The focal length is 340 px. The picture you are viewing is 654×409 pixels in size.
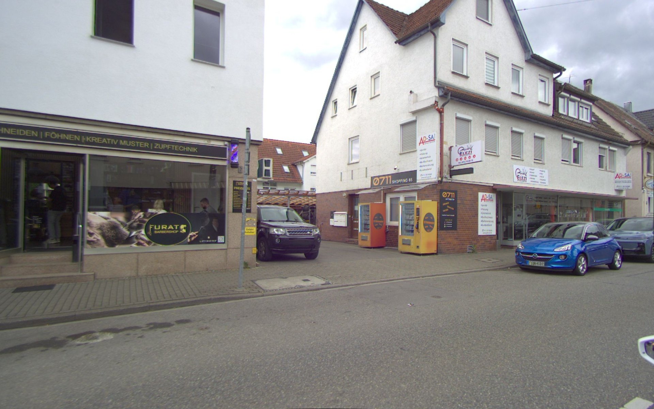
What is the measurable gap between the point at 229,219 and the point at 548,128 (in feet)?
54.6

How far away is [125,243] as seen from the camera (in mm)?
7451

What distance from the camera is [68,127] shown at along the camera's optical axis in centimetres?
688

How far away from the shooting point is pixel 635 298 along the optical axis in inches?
248

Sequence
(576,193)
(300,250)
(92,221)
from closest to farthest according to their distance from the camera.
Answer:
(92,221) → (300,250) → (576,193)

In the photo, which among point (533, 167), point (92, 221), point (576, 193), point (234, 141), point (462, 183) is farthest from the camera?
point (576, 193)

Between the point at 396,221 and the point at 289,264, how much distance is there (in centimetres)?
546

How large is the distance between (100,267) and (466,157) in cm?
1144

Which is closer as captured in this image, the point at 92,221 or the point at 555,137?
the point at 92,221

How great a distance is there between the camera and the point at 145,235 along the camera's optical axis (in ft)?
25.1

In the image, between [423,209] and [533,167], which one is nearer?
[423,209]

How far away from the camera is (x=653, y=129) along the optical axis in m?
28.5

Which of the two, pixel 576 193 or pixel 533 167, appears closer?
pixel 533 167

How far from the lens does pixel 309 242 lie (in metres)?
10.1

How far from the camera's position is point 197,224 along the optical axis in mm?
8264

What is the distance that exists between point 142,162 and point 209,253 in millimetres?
5836

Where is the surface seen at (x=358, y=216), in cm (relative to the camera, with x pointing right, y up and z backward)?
(132, -43, -1550)

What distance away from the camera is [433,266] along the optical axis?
392 inches

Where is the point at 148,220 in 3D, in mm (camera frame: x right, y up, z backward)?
(-4155, -292, -7706)

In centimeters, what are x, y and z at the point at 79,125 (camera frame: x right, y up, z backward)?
(-524, 165, -704)

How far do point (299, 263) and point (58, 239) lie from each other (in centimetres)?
711

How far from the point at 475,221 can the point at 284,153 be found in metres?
32.5

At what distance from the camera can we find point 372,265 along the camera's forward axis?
9581mm
